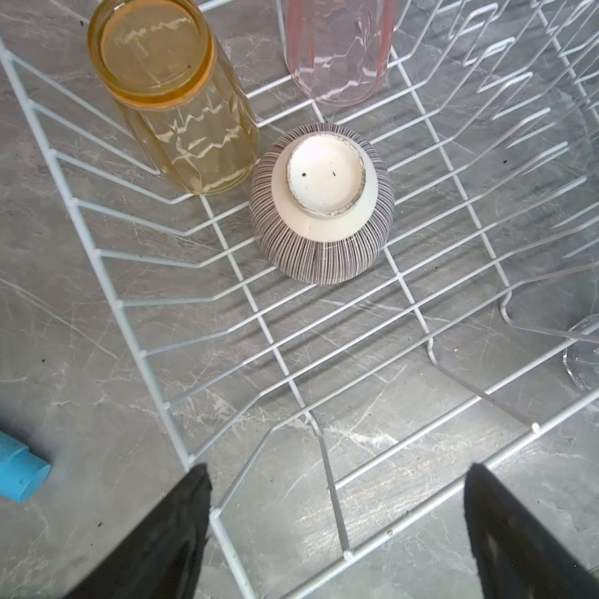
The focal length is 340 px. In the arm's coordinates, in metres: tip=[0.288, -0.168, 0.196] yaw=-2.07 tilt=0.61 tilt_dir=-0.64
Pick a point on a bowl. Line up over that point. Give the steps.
Bowl: at (322, 194)
Going straight down, the gripper lands at: (314, 392)
Gap right in the image ~ 0.002 m
Gap up in the image ~ 0.124 m
Image right, in the arm's axes = (cos(yaw), sin(yaw)) = (cos(-2.07), sin(-2.07)) = (-0.479, -0.878)
Image up, in the arm's axes = (-sin(yaw), cos(yaw)) = (0.878, -0.479)
Move = gap right * image right + gap up * image up = 0.002 * (-0.479, -0.878) + 0.124 * (0.878, -0.479) = (0.108, -0.061) m
Goal = tip + move = (0.288, -0.168) + (0.108, -0.061) = (0.396, -0.229) m
Length of the move = sqrt(0.108**2 + (-0.061)**2) = 0.124 m
Already lined up (within 0.02 m)? 0.124 >= 0.02, so no
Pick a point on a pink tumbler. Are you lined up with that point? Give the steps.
Pink tumbler: at (339, 32)
Going straight down, the gripper lands at: (314, 392)
Gap right in the image ~ 0.012 m
Gap up in the image ~ 0.222 m
Image right, in the arm's axes = (cos(yaw), sin(yaw)) = (cos(-2.07), sin(-2.07)) = (-0.479, -0.878)
Image up, in the arm's axes = (-sin(yaw), cos(yaw)) = (0.878, -0.479)
Move = gap right * image right + gap up * image up = 0.012 * (-0.479, -0.878) + 0.222 * (0.878, -0.479) = (0.189, -0.117) m
Goal = tip + move = (0.288, -0.168) + (0.189, -0.117) = (0.477, -0.285) m
Length of the move = sqrt(0.189**2 + (-0.117)**2) = 0.222 m
Lined up (within 0.02 m)? 0.222 >= 0.02, so no
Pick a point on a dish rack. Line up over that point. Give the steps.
Dish rack: at (525, 111)
Going straight down, the gripper lands at: (314, 392)
Gap right in the image ~ 0.199 m
Gap up in the image ~ 0.239 m
Image right, in the arm's axes = (cos(yaw), sin(yaw)) = (cos(-2.07), sin(-2.07)) = (-0.479, -0.878)
Image up, in the arm's axes = (-sin(yaw), cos(yaw)) = (0.878, -0.479)
Move = gap right * image right + gap up * image up = 0.199 * (-0.479, -0.878) + 0.239 * (0.878, -0.479) = (0.115, -0.289) m
Goal = tip + move = (0.288, -0.168) + (0.115, -0.289) = (0.403, -0.457) m
Length of the move = sqrt(0.115**2 + (-0.289)**2) = 0.311 m
Already lined up (within 0.02 m)? 0.311 >= 0.02, so no
